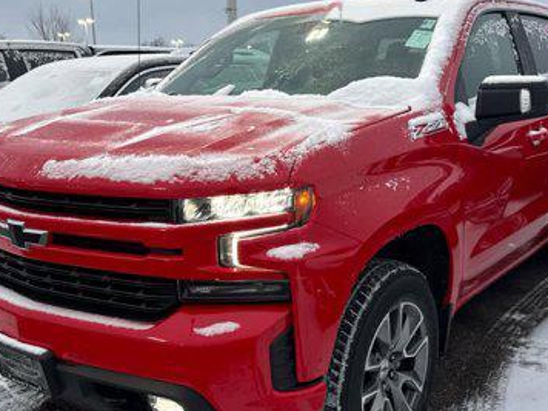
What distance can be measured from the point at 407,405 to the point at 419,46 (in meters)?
1.54

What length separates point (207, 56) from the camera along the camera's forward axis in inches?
154

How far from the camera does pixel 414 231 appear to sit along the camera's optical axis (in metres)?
2.66

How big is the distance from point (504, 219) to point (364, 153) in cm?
134

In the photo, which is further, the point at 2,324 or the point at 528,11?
the point at 528,11

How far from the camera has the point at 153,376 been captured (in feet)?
6.60

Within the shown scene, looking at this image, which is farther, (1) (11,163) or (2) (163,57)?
(2) (163,57)

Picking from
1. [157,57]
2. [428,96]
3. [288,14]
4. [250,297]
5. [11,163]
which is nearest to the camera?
[250,297]

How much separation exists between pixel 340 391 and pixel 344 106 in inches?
42.0

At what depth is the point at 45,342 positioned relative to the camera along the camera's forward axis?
221 cm

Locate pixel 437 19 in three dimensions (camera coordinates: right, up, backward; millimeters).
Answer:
(756, 857, -3229)

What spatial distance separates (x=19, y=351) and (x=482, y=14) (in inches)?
104

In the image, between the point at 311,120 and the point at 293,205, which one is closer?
the point at 293,205

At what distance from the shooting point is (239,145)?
2155 mm

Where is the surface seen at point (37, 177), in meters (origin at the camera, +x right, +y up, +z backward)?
(-0.75, 0.09, -2.21)

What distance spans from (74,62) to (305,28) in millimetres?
3193

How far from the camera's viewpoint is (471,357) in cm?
367

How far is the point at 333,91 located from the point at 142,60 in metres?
3.20

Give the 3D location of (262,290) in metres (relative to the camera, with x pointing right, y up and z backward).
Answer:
(-0.03, -0.25, -1.98)

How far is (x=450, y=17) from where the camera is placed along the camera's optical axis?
3.23 metres

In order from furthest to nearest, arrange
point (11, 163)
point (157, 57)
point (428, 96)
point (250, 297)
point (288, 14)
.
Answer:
point (157, 57), point (288, 14), point (428, 96), point (11, 163), point (250, 297)

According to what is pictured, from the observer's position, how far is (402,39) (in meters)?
3.17

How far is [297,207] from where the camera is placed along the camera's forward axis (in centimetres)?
202
